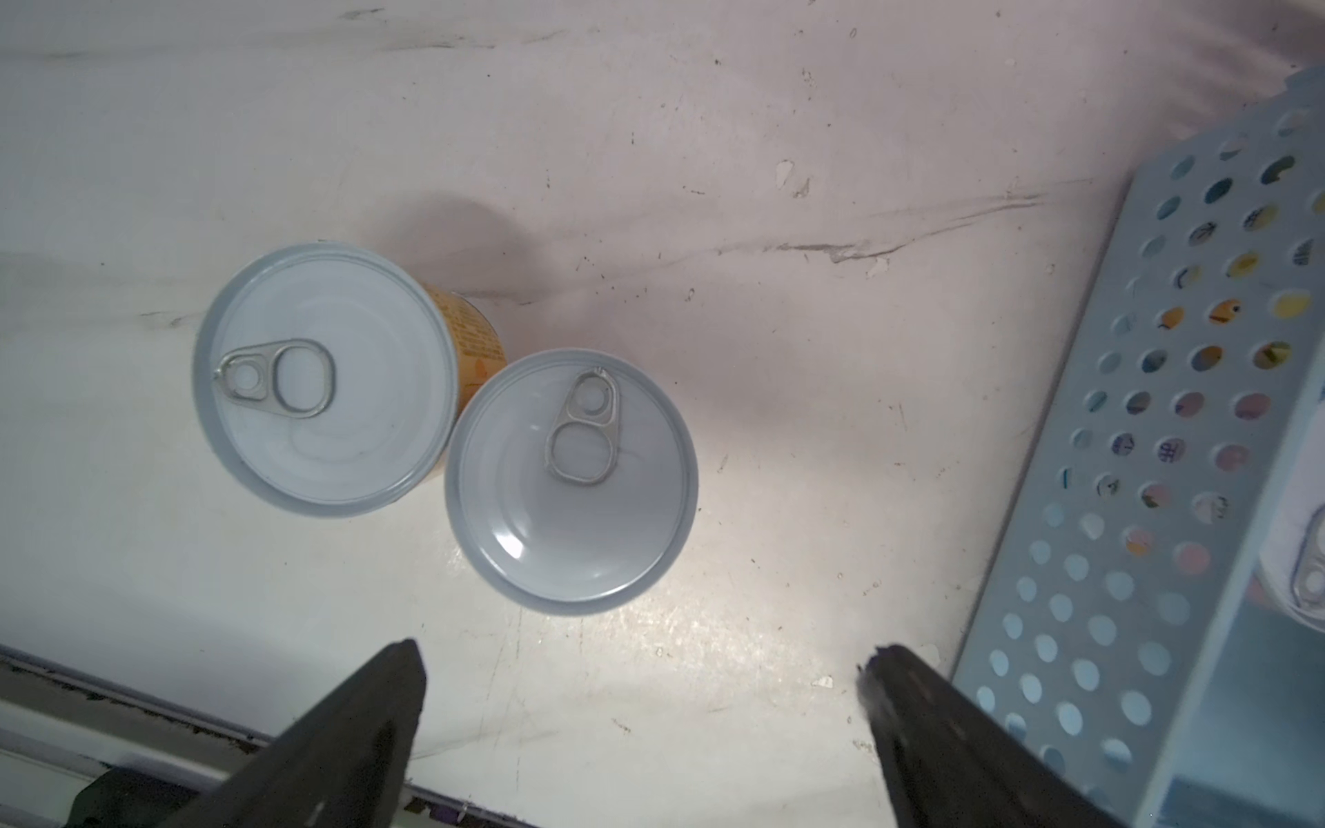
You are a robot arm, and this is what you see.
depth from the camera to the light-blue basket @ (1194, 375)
Approximately 14.8 centimeters.
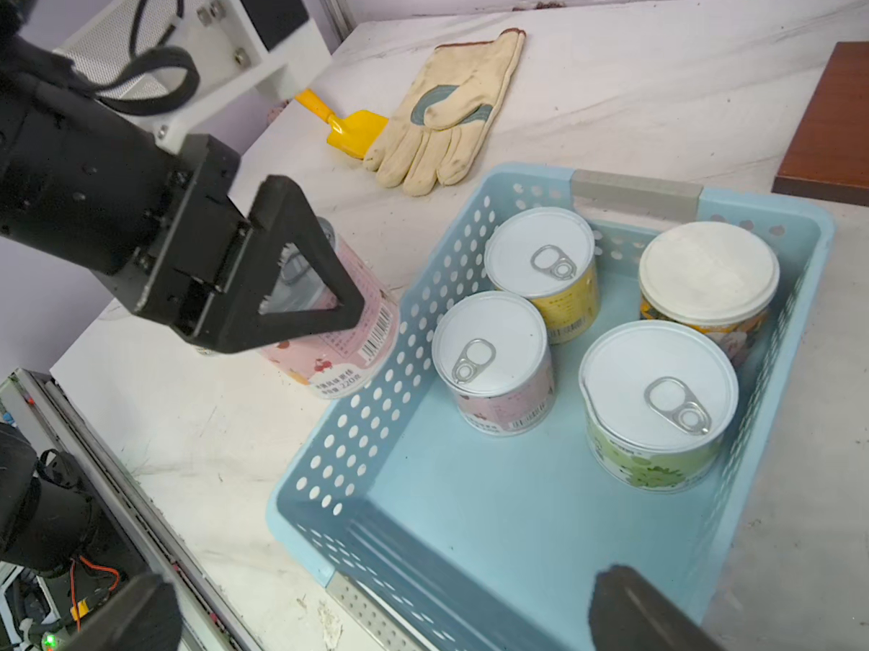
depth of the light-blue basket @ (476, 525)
Approximately 32.0 centimeters.
